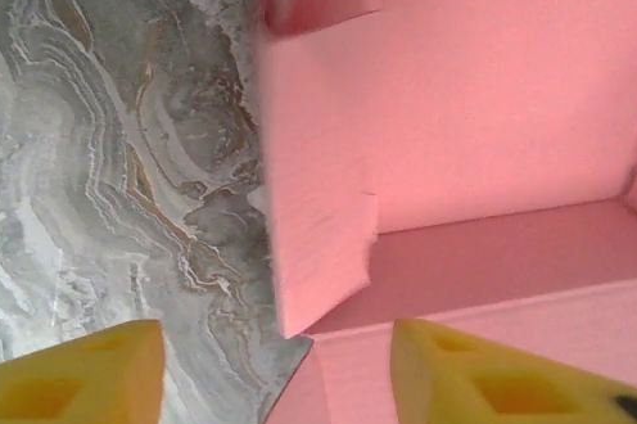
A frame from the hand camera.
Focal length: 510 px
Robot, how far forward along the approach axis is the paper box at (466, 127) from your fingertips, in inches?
3.7 inches

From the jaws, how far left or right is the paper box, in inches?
right 2.7 inches

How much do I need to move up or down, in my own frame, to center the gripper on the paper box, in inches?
up 0.2 inches

